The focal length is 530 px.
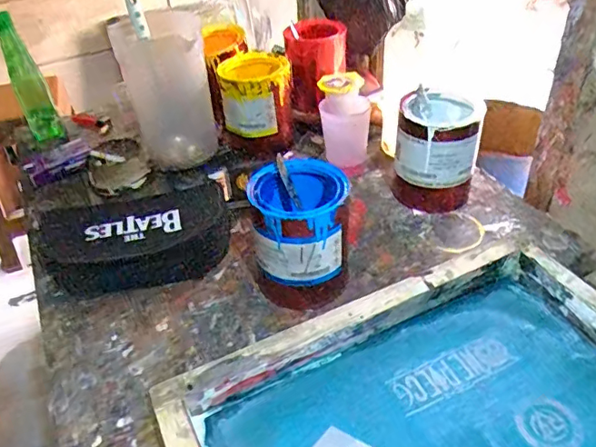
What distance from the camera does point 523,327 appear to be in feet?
1.87

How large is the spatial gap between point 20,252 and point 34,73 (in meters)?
0.95

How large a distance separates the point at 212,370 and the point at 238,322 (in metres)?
0.11

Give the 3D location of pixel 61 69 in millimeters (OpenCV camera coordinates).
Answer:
(-967, -629, 2159)

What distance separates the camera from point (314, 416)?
1.654 ft

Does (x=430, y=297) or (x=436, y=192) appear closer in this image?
(x=430, y=297)

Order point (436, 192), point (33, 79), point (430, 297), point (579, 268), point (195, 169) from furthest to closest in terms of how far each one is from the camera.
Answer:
point (33, 79) → point (195, 169) → point (436, 192) → point (579, 268) → point (430, 297)

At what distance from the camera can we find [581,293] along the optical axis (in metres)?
0.56

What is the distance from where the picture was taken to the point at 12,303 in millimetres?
1590

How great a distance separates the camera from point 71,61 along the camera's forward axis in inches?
77.42

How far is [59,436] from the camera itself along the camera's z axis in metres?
0.51

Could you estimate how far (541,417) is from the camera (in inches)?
19.12

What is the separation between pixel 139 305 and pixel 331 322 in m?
0.25

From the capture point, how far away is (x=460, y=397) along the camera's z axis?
20.11 inches

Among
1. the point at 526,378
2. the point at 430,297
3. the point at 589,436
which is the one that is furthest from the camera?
the point at 430,297

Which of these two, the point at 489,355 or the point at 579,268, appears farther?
the point at 579,268

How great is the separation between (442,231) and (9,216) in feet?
4.99

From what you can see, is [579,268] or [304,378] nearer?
[304,378]

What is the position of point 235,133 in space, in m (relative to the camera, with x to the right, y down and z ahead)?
(-0.103, -0.150, 0.878)

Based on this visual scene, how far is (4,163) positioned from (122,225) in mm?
1196

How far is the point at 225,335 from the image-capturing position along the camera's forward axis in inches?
23.43

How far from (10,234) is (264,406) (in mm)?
1550

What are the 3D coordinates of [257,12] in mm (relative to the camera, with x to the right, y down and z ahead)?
(-177, -926, 2316)
